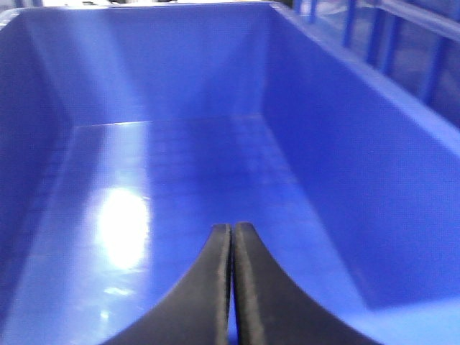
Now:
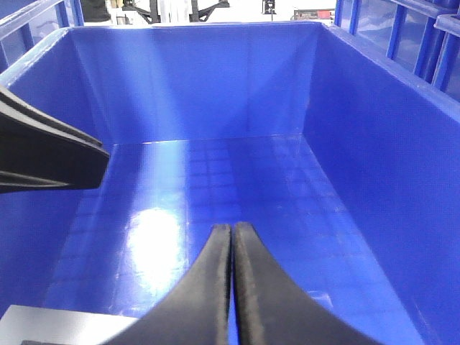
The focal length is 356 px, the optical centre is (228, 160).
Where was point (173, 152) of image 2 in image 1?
[133, 133]
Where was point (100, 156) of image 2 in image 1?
moved
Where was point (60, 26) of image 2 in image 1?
[14, 7]
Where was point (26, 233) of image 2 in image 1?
out of view
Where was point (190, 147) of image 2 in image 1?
[149, 128]
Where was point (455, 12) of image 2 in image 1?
out of view
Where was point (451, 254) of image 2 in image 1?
[379, 210]
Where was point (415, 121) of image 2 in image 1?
[349, 93]
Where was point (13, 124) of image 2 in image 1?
out of view
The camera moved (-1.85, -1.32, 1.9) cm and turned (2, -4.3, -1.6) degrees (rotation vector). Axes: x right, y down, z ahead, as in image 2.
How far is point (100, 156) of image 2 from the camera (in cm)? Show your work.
Same point in image 1: it moved, so can't triangulate
Depth ≈ 22.1 cm
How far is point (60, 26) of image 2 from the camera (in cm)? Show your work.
Same point in image 1: (14, 7)
Lens distortion: small
Corrected for the turn = (14, 7) rotated by (-2, 4.3, 1.6) degrees = (55, 22)
Shift in x = 55 − 60 = -5 px, too small to triangulate
Depth ≈ 74.6 cm
